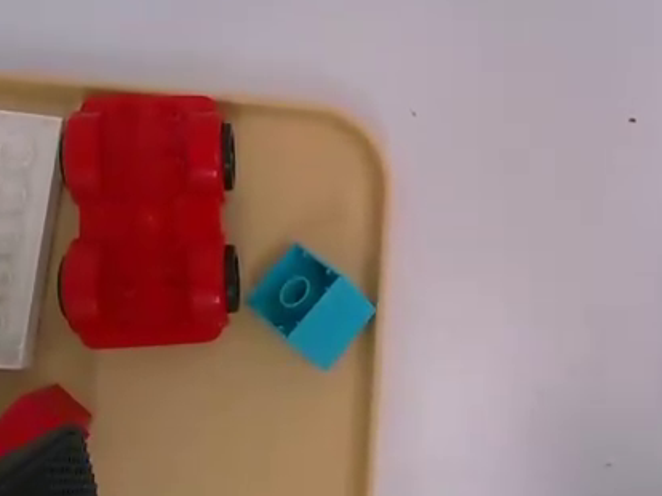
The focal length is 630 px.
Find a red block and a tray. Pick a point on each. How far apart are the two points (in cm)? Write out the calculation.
Red block: at (149, 272), depth ~ 23.0 cm
Tray: at (232, 450), depth ~ 25.1 cm
Offset in the image plane ~ 7.7 cm
Depth offset = 25.1 - 23.0 = 2.1 cm
Straight-line distance = sqrt(offset in the image plane**2 + depth offset**2) = sqrt(7.7**2 + 2.1**2) = 8.0 cm
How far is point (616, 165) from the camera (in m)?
0.293
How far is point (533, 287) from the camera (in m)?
0.280
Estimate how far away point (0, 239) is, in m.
0.236
